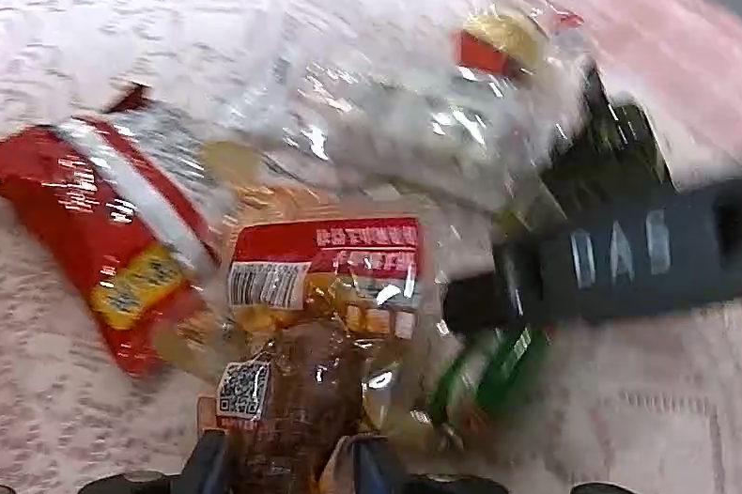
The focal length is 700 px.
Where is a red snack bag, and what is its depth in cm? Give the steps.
Pixel: (117, 194)
Endpoints: (58, 262), (201, 154)
Apparent span = sqrt((201 - 58)**2 + (262 - 154)**2) = 179 px
True span ~ 6.4 cm
Depth = focal length * true span / apparent span = 700 * 6.4 / 179 = 25.0 cm
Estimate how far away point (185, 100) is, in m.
0.311
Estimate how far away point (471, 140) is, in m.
0.253
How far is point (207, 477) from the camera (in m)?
0.116
